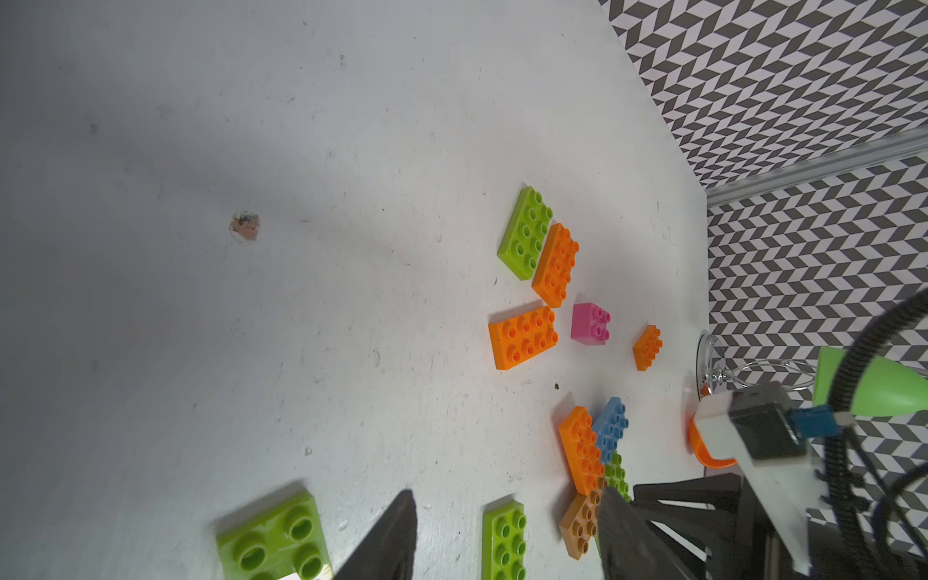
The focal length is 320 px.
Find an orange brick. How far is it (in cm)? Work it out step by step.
Pixel: (552, 276)
Endpoints: (545, 301), (568, 229)
Apparent size = √((568 − 545)² + (301 − 229)²) = 76 px
Actual size ≈ 6.7 cm
Depth = focal length × actual size / apparent size = 320 × 6.7 / 76 = 28.2 cm
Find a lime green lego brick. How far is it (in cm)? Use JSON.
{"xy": [275, 546], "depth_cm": 12.8}
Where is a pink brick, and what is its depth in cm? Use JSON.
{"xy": [591, 319], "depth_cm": 29.9}
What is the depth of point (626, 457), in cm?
37.5
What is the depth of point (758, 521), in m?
0.207
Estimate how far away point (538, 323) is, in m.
0.253
